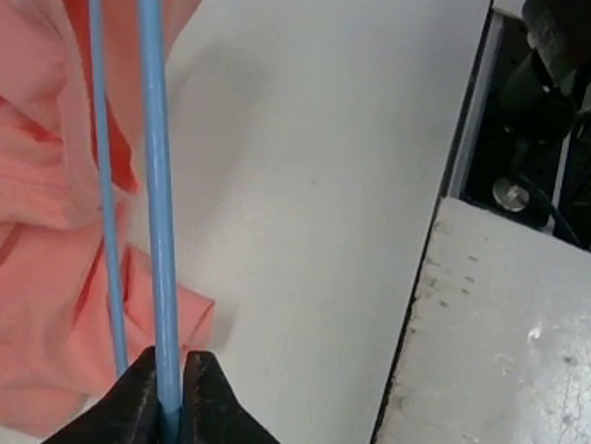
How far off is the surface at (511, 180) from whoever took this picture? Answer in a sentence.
The surface at (511, 180) lies at roughly 21.9 in from the camera.
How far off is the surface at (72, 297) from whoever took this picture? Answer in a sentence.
The surface at (72, 297) lies at roughly 14.4 in from the camera.
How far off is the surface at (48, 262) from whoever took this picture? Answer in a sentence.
The surface at (48, 262) lies at roughly 14.4 in from the camera.
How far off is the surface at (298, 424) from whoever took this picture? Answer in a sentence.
The surface at (298, 424) lies at roughly 16.9 in from the camera.
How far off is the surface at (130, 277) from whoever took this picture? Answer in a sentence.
The surface at (130, 277) lies at roughly 15.6 in from the camera.
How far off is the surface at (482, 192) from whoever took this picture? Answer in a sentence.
The surface at (482, 192) lies at roughly 21.4 in from the camera.
